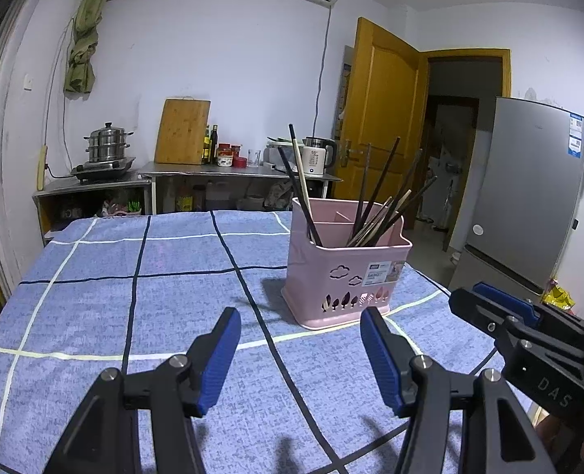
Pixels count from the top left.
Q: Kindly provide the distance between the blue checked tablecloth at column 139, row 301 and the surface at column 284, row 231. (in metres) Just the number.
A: 0.375
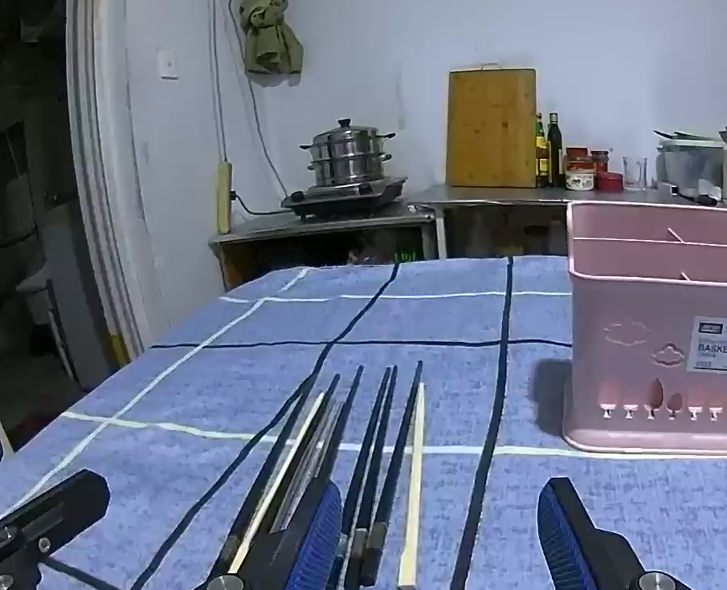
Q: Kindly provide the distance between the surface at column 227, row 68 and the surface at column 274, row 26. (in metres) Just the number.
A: 0.276
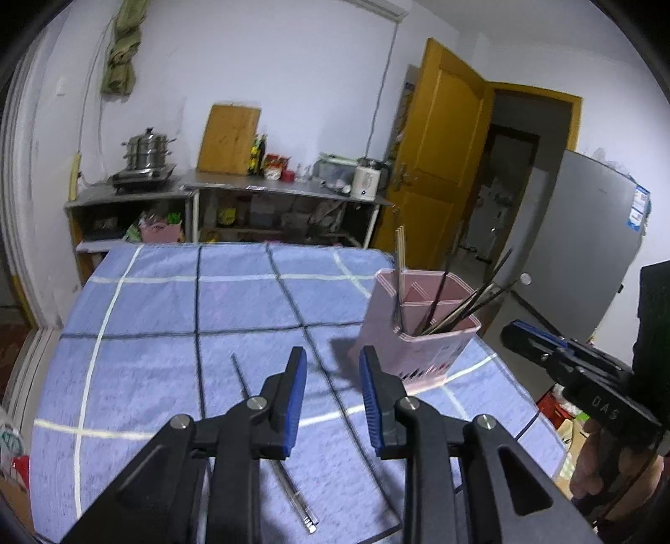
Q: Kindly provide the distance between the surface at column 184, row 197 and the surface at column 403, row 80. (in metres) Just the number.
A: 1.722
